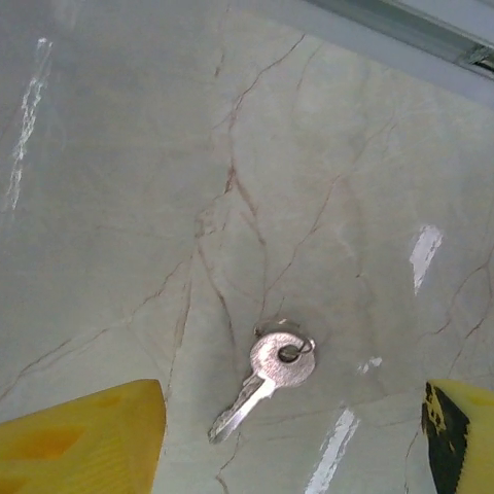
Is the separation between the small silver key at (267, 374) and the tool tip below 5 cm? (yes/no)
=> yes
